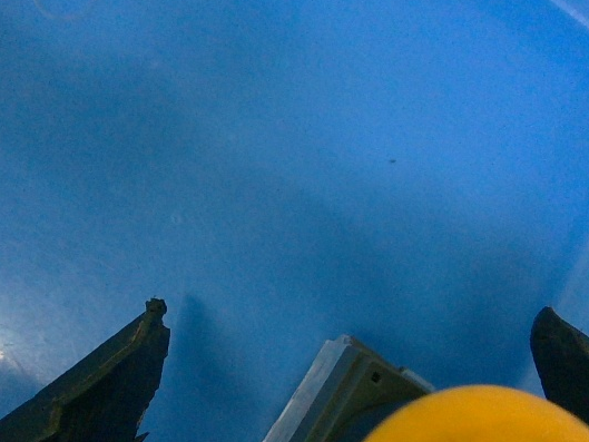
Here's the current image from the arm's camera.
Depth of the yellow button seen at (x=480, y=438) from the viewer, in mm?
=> The depth is 59mm.
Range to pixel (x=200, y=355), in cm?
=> Pixel (x=200, y=355) sits about 11.1cm away.
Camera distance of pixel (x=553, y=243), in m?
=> I'd estimate 0.130m.
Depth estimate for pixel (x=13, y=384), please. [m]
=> Around 0.104m.
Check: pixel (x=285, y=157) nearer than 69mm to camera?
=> nope
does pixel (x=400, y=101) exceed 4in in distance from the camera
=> yep
